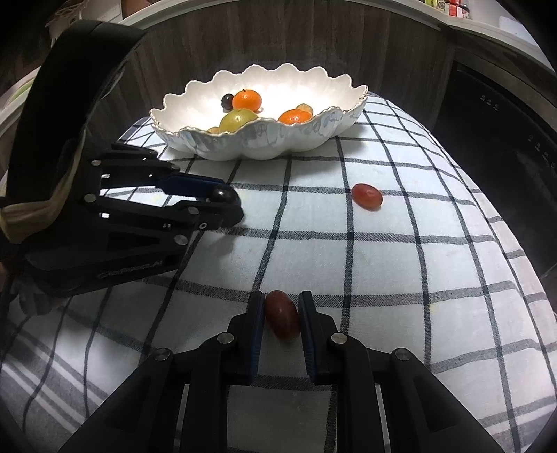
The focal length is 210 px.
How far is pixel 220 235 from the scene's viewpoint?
0.17 metres

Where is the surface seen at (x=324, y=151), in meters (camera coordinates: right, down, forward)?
(0.051, -0.104, 0.234)

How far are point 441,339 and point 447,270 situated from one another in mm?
58

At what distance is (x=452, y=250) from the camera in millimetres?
146

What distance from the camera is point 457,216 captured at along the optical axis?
16.3 centimetres

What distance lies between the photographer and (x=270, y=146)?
177mm

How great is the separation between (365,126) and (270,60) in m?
0.42

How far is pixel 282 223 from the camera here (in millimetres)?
175

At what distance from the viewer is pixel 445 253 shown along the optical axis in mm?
146

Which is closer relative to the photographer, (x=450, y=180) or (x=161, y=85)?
(x=450, y=180)

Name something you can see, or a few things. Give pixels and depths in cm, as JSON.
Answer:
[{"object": "oblong red grape", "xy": [283, 319], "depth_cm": 10.3}]

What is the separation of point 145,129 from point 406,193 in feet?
1.46

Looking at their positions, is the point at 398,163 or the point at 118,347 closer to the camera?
the point at 118,347

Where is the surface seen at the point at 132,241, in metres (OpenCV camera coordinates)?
(-0.066, 0.000, 0.079)

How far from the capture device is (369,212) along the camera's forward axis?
177 millimetres

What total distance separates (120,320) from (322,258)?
0.542 ft

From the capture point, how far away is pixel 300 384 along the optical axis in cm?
10.4

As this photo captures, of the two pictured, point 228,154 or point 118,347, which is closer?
point 118,347
